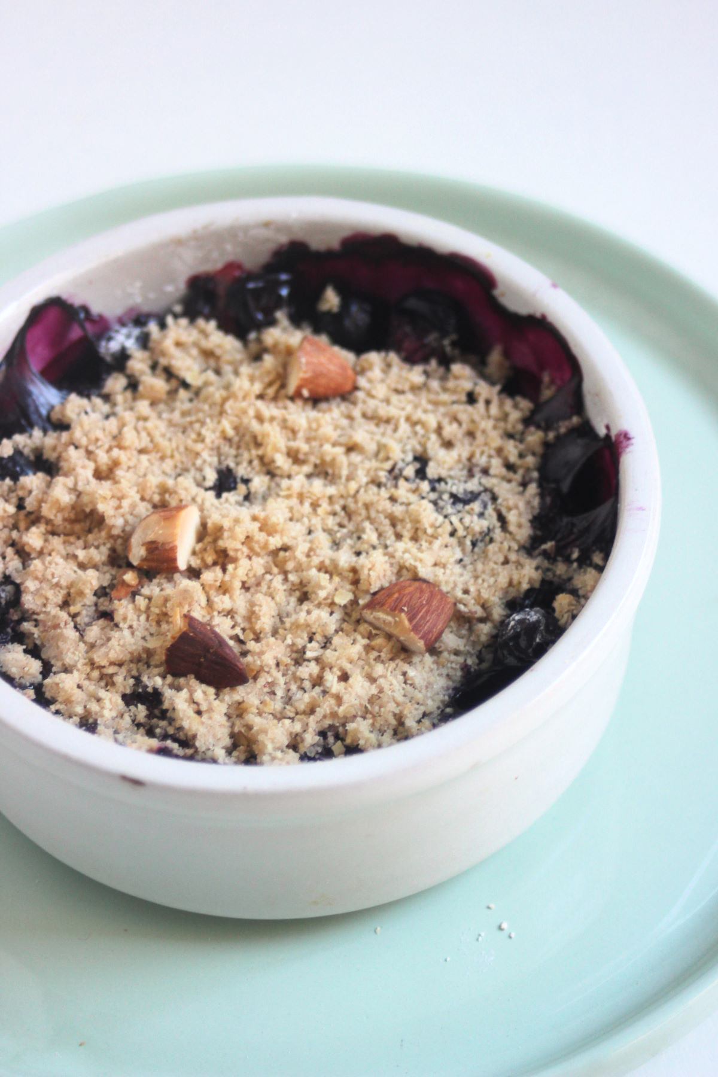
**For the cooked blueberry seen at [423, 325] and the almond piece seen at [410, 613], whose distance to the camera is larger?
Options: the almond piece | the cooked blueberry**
the cooked blueberry

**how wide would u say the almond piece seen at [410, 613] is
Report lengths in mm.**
12 millimetres.

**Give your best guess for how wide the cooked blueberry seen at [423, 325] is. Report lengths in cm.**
1.2 centimetres.

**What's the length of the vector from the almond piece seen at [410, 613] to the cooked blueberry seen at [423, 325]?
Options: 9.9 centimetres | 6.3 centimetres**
6.3 centimetres

